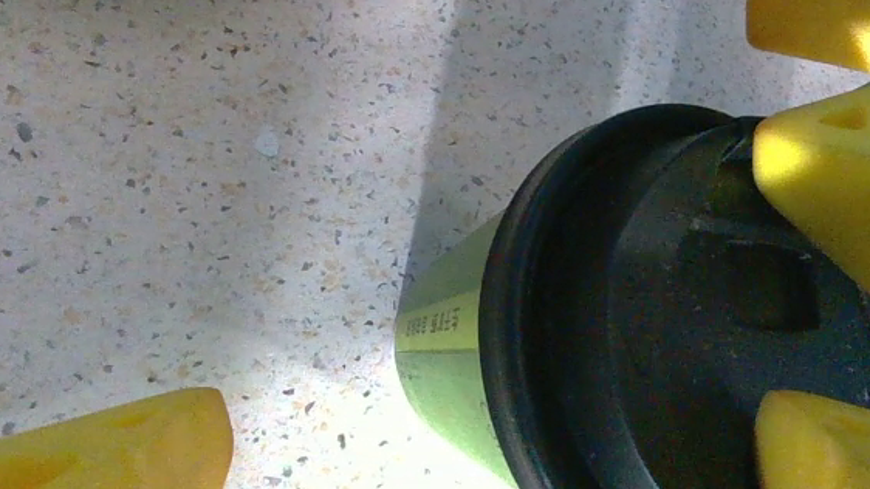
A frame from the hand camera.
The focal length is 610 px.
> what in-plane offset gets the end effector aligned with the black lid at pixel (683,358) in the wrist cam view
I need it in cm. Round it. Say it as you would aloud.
right by three centimetres, up by one centimetre
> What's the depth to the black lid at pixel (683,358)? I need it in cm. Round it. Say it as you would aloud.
nine centimetres
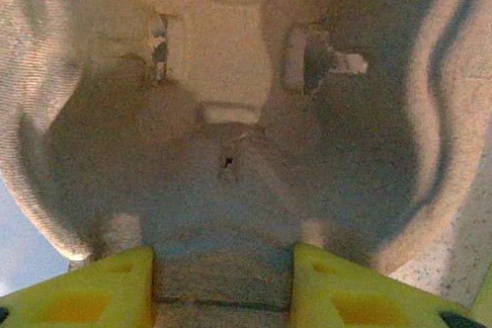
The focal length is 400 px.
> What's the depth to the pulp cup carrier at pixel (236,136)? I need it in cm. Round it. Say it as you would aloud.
twelve centimetres
